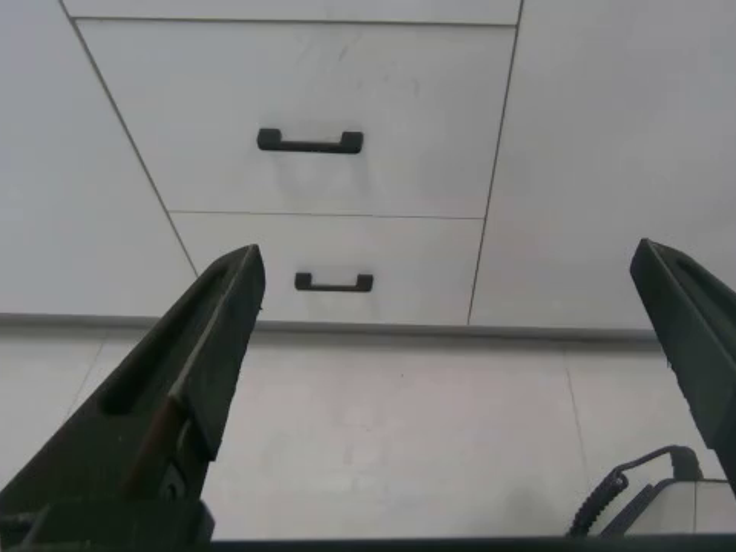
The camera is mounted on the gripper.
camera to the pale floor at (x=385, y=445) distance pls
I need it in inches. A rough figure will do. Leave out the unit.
29
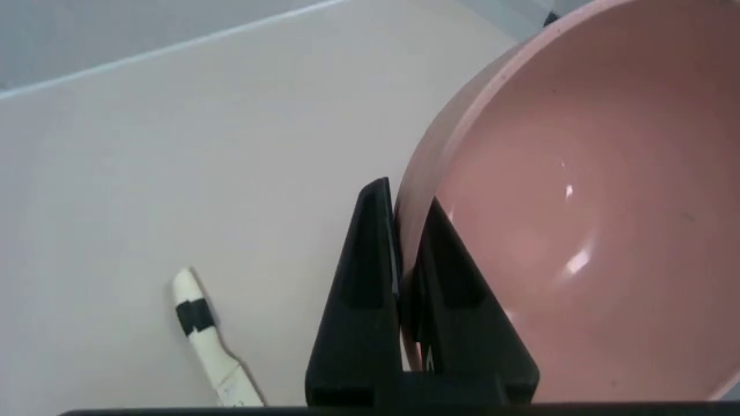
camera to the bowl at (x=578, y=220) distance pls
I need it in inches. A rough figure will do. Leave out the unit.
6
